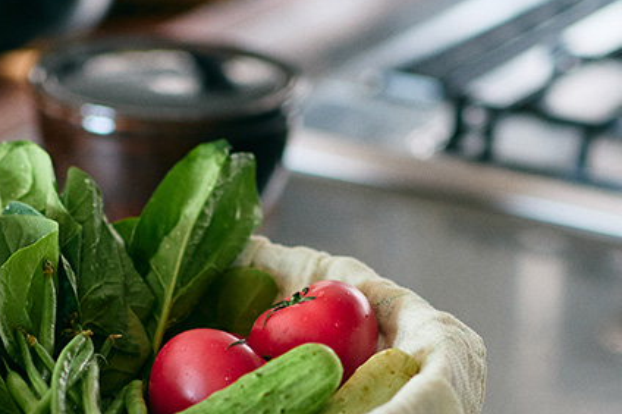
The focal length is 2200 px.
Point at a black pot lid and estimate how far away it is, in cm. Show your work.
Pixel: (163, 81)
Endpoints: (31, 75), (295, 87)
Size in pixels = √((295 - 31)² + (87 - 75)²) = 264 px
Real size ≈ 14.3 cm
Distance = focal length · real size / size in pixels = 2200 · 14.3 / 264 = 119.2 cm
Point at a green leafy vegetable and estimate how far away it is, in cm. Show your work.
Pixel: (194, 229)
Endpoints: (153, 350), (229, 149)
Size in pixels = √((229 - 153)² + (350 - 149)²) = 215 px
Real size ≈ 9.1 cm
Distance = focal length · real size / size in pixels = 2200 · 9.1 / 215 = 93.1 cm
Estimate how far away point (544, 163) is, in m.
1.34
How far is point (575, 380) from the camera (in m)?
1.08
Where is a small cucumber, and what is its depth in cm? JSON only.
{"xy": [257, 402], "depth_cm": 79.6}
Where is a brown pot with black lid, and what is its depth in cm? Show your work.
Pixel: (156, 109)
Endpoints: (38, 115), (294, 103)
Size in pixels = √((294 - 38)² + (115 - 103)²) = 256 px
Real size ≈ 13.6 cm
Distance = focal length · real size / size in pixels = 2200 · 13.6 / 256 = 116.9 cm
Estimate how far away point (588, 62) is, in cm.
139.9
